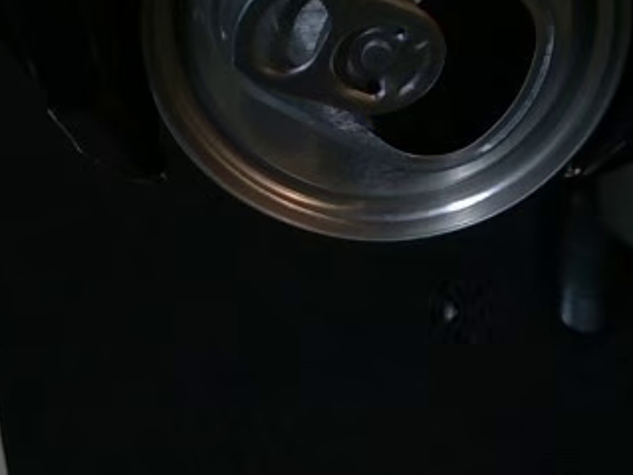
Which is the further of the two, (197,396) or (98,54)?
(197,396)

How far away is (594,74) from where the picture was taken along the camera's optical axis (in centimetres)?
8.8

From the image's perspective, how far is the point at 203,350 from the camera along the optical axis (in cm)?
63.1

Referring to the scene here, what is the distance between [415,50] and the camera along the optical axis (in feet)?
0.274

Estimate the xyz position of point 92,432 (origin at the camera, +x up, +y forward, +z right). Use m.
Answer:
(-0.162, 0.643, -0.186)

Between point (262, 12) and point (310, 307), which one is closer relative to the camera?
point (262, 12)

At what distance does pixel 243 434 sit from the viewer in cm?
62.0

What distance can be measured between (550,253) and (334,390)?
19.6 cm

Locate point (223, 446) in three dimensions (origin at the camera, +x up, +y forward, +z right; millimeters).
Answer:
(-167, 622, -75)

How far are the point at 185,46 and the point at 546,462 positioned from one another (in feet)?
1.845

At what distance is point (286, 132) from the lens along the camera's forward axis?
94mm

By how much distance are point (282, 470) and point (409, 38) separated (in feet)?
1.867

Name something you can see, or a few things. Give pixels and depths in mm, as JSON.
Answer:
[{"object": "purple drink can", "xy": [383, 10], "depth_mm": 81}]

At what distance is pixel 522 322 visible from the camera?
0.593m

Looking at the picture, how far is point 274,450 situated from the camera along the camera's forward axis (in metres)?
0.615

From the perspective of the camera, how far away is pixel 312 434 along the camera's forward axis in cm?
61.1
